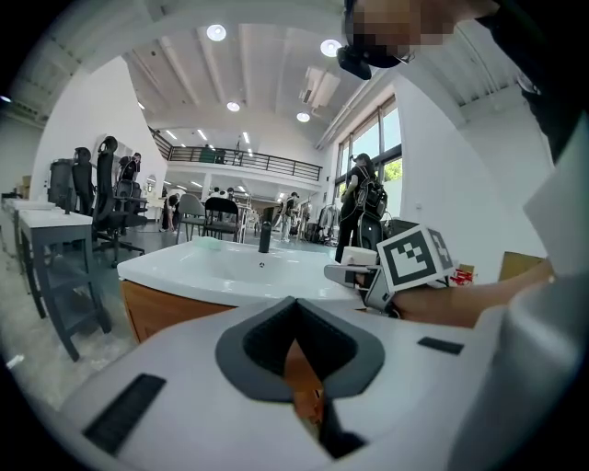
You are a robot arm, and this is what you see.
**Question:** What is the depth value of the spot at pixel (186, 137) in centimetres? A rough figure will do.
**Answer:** 458 centimetres

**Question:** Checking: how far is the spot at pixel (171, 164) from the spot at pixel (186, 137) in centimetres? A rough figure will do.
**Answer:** 144 centimetres

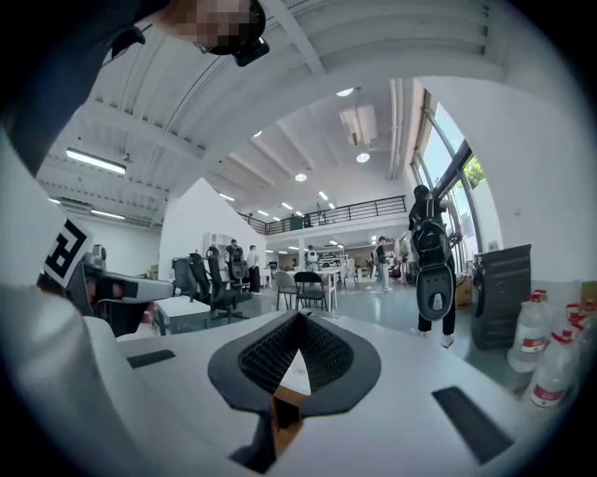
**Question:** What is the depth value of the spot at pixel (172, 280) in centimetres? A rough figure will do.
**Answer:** 180 centimetres

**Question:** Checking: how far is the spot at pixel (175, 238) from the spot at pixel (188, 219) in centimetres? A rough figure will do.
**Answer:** 60 centimetres

